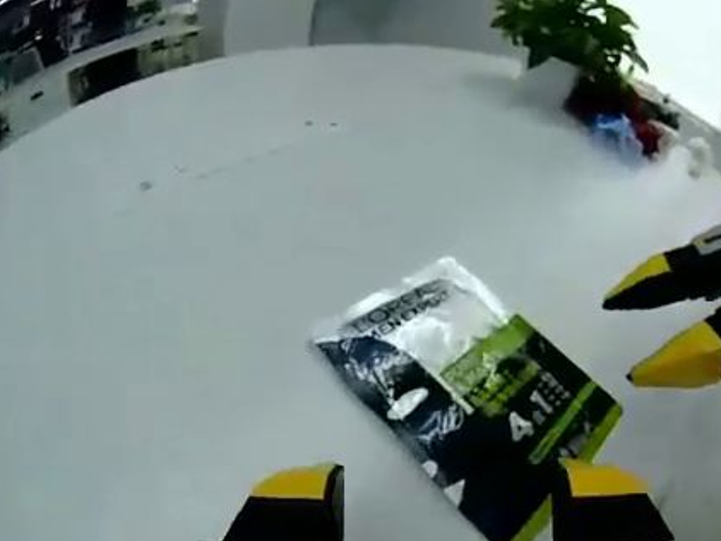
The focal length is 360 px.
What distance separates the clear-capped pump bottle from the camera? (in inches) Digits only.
clear-capped pump bottle not found
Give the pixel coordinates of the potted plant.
(572, 28)
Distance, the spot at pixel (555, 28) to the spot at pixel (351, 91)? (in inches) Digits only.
19.4
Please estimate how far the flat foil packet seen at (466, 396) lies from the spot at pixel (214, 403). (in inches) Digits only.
5.1
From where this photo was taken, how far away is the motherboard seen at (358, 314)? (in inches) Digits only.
not in the image
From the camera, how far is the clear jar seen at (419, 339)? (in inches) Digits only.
not found
